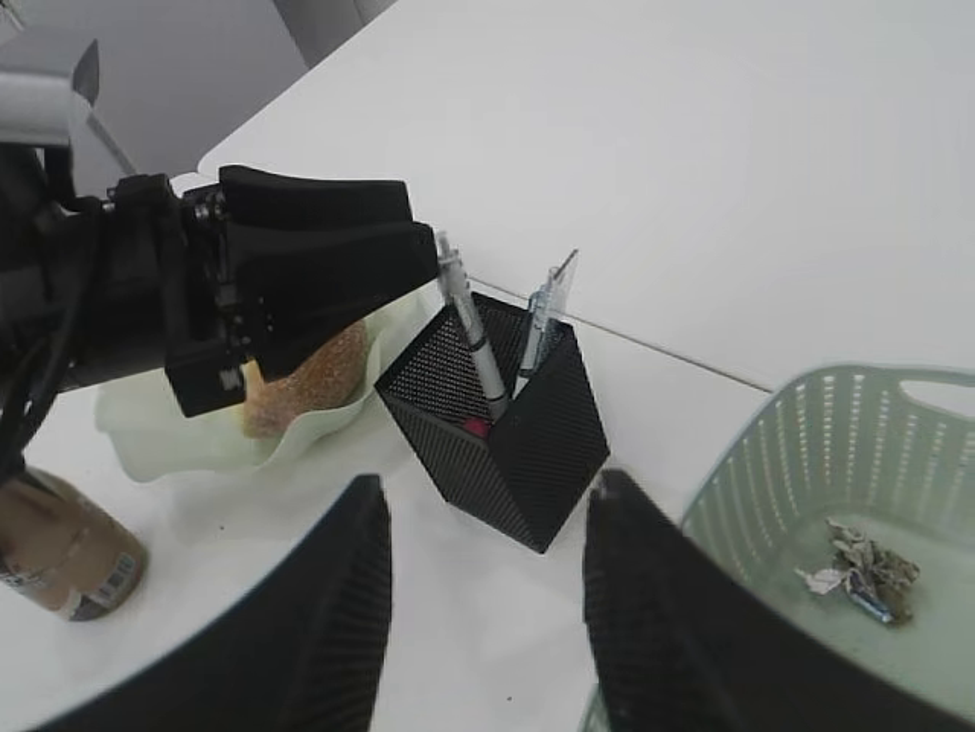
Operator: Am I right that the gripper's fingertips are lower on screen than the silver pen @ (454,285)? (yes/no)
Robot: Yes.
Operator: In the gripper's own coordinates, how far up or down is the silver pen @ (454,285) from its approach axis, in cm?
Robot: The up/down offset of the silver pen @ (454,285) from the tool axis, in the gripper frame, is 5.7 cm down.
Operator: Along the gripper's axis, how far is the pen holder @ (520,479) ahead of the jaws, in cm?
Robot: 19.0 cm or so.
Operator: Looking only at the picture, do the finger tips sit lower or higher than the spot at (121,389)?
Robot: The finger tips are lower in the picture.
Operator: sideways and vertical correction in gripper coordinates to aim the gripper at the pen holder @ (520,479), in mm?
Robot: Move the gripper 20 mm right and 132 mm down.
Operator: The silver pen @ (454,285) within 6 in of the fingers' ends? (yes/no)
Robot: no
